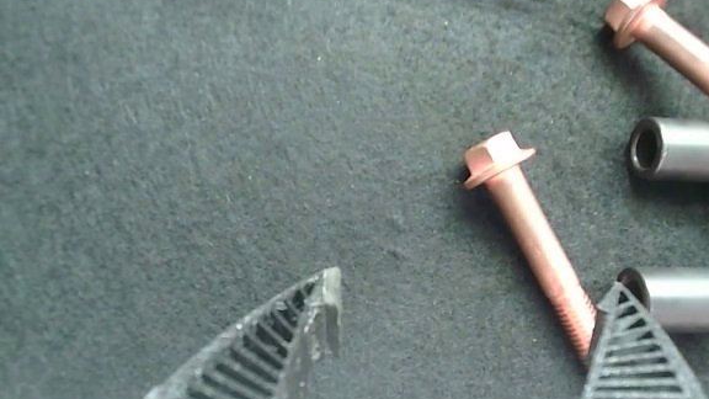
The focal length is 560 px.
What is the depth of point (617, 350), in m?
0.107
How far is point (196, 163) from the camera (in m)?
0.155
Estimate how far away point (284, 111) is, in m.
0.160
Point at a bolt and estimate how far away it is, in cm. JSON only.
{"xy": [531, 238], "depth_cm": 15.1}
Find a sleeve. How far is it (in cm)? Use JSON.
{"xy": [700, 298], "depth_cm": 14.7}
